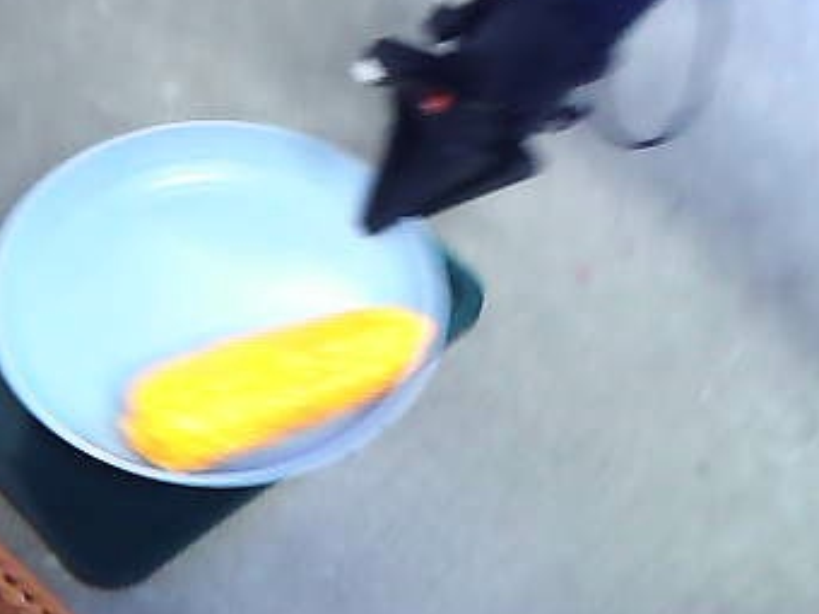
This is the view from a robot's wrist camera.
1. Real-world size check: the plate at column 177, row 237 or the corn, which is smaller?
the corn
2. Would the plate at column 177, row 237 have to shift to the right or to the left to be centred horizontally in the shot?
right
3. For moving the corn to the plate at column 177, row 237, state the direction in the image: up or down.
up
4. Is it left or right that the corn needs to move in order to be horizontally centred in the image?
right
